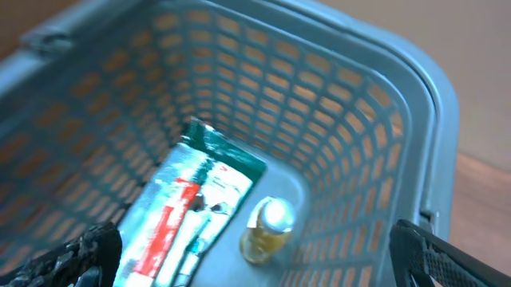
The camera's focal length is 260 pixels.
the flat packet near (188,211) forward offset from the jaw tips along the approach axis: 19.5 cm
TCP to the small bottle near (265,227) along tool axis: 10.7 cm
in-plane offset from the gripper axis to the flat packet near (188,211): 8.9 cm to the left, then 15.7 cm down
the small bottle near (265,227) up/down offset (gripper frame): 10.0 cm down
